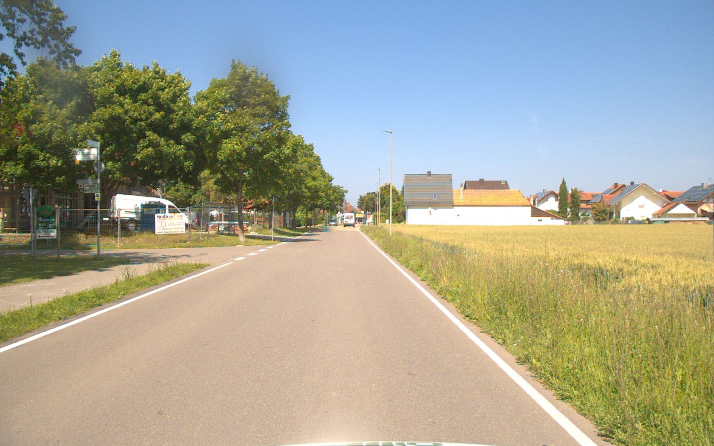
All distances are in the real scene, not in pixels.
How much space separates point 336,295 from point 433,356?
5391mm

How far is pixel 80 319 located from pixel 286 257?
14725mm

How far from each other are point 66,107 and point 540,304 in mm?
30234

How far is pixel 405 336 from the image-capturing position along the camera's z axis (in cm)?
790

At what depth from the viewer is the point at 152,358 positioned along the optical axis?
6505mm

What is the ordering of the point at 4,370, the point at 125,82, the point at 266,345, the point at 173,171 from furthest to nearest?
the point at 173,171, the point at 125,82, the point at 266,345, the point at 4,370

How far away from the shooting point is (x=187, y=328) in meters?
8.37

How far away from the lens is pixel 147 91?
105 ft

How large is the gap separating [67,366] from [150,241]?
27.6 metres

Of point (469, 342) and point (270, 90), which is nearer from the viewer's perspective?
point (469, 342)

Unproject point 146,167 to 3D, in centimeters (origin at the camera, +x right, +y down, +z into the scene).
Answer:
(-1160, -267, 3214)

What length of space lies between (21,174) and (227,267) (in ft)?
61.1

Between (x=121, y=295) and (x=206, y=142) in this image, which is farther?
(x=206, y=142)

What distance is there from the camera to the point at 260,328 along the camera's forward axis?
27.4 ft

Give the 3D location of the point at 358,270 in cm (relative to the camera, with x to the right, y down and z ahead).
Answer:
(-12, 145, 1784)

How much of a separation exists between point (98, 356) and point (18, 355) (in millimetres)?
897

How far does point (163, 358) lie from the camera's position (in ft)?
21.3

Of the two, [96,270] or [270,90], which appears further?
[270,90]

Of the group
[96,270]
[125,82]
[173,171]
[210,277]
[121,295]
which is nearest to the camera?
[121,295]

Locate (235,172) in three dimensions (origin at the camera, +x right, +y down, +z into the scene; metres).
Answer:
(-7.55, -2.63, 35.52)

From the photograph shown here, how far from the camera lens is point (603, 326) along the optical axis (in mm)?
5448

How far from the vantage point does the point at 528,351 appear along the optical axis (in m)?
6.66

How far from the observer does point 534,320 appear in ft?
24.2
